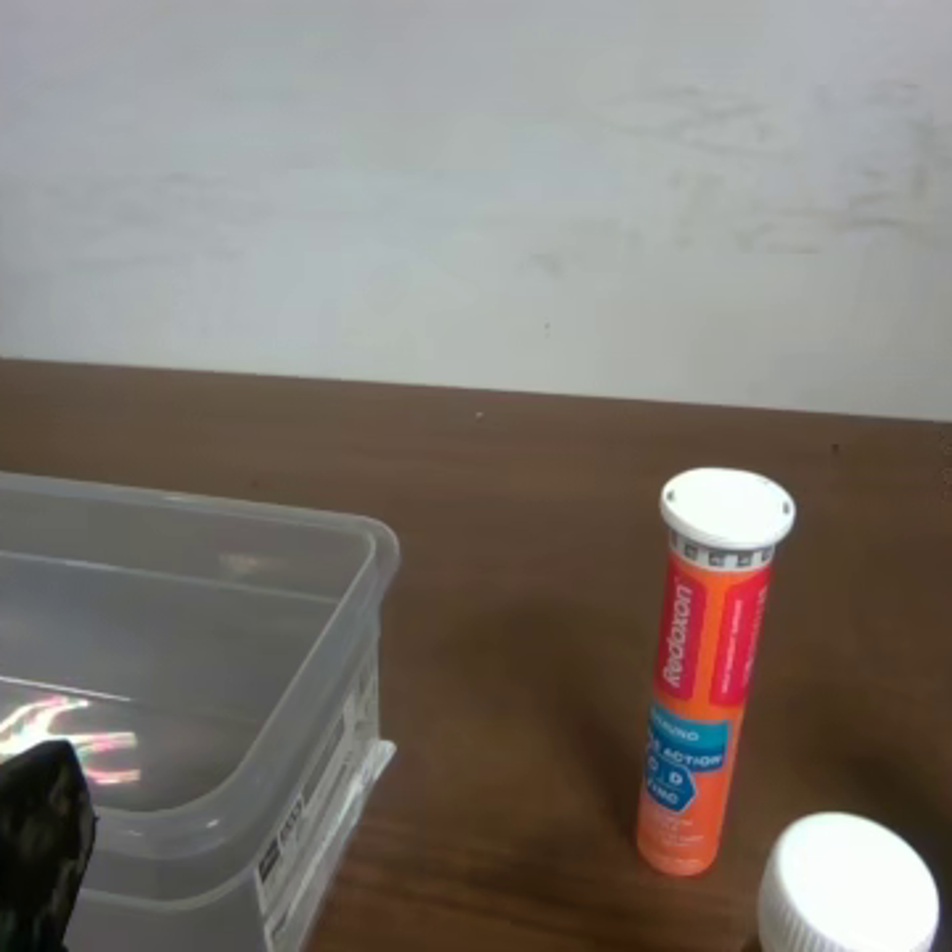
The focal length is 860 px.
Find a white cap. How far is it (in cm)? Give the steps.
Location: (847, 900)
Endpoints: (762, 881), (932, 881)
Size in the image = 932 − 762 = 170 px
True size ≈ 2.9 cm
Depth = focal length × true size ÷ size in the image = 860 × 2.9 ÷ 170 = 14.7 cm
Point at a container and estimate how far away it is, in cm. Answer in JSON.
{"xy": [731, 514], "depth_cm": 21.9}
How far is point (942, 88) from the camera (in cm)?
48.8
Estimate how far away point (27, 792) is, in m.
0.078
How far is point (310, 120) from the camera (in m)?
0.557
